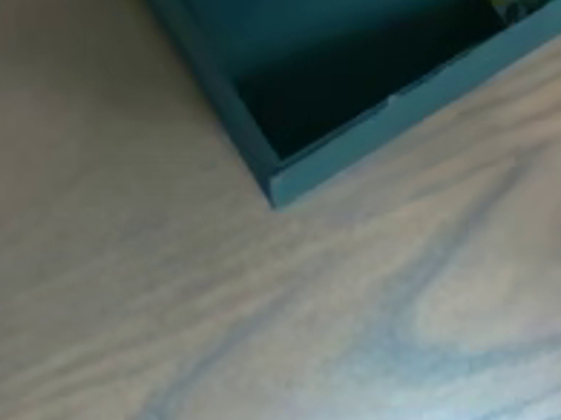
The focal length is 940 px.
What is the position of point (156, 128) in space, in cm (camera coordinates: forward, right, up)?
(37.8, -5.0, 3.3)

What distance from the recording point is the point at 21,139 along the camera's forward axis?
379 millimetres

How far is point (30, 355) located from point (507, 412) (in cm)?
18.7

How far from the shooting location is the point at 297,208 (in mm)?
373

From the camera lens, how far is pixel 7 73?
383mm

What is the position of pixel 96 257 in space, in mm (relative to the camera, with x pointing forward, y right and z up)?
(373, -73, -19)

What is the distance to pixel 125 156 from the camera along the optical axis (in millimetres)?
377

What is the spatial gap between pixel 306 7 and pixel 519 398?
0.177 m

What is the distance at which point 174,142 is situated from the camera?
1.239 ft

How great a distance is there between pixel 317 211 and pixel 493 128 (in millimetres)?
79

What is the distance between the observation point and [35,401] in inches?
14.42

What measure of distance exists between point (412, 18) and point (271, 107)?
6.9cm

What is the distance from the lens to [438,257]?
370mm

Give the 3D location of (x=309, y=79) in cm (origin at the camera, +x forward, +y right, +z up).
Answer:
(37.8, 1.2, 5.3)

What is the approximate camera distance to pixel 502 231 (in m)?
0.370

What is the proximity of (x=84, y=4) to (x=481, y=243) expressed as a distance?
18.9 cm

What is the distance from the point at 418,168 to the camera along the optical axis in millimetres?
374
